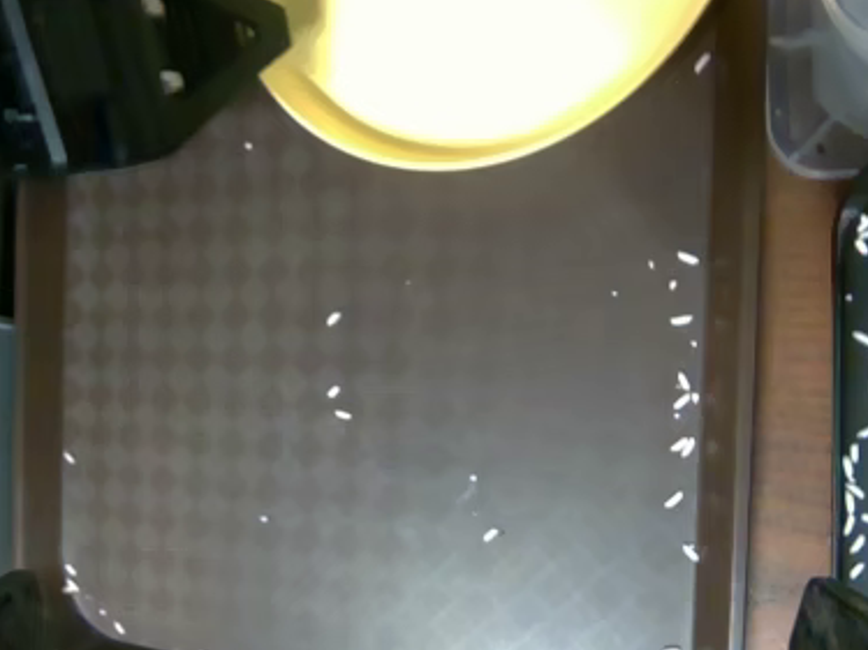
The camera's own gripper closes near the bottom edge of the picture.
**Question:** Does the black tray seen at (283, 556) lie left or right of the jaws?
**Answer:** left

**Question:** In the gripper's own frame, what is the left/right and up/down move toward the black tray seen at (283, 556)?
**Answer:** left: 2.1 in, down: 4.8 in

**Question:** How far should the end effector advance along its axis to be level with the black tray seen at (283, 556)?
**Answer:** approx. 6.7 in

